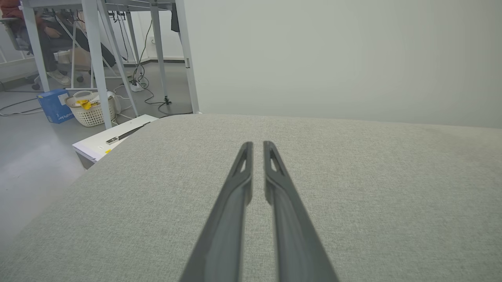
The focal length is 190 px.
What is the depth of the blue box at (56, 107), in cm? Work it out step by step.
Real span: about 21.6 cm
Edges: (51, 90), (61, 122)
Span in pixels = sqrt((61 - 51)^2 + (122 - 90)^2) = 34 px
Distance from the camera = focal length * real span / span in pixels = 190 * 21.6 / 34 = 120.7 cm
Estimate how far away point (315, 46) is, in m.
0.52
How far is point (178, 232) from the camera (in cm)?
21.2
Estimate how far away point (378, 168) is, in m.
0.29
